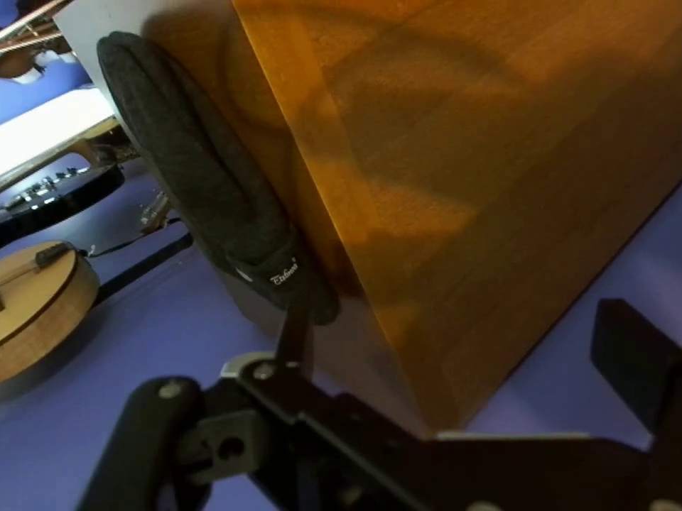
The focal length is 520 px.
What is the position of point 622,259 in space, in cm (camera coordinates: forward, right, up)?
(55.2, 30.2, -0.4)

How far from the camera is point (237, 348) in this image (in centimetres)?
68.6

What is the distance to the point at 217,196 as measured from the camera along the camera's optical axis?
335 millimetres

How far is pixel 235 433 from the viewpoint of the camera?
0.114m

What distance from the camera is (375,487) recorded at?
0.079 m

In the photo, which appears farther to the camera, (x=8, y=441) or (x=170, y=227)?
(x=170, y=227)

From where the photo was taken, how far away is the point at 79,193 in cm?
115.6

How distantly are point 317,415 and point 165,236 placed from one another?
943 mm

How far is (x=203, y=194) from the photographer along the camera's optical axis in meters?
0.336

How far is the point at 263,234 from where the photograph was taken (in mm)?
337

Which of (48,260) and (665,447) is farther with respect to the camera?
(48,260)

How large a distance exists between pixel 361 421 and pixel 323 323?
0.932ft

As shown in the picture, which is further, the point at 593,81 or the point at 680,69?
the point at 680,69

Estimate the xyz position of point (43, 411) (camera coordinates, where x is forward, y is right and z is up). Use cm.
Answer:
(73.4, -41.2, -21.7)

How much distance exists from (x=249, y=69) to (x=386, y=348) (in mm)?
208

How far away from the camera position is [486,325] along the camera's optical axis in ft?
1.408

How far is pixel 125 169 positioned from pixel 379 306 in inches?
60.03

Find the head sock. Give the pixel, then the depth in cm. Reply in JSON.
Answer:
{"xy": [203, 164], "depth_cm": 32.3}
